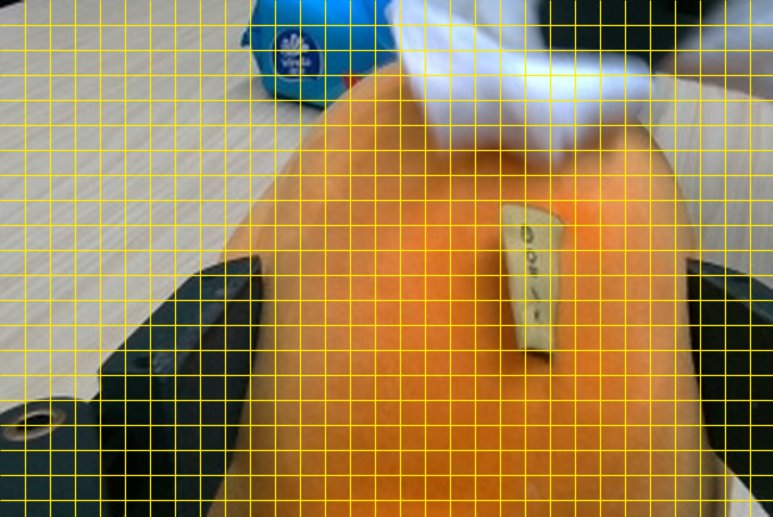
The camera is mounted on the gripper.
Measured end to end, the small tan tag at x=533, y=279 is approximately 0.7 inches.
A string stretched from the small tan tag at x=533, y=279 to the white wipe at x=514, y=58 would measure 1.3 inches.
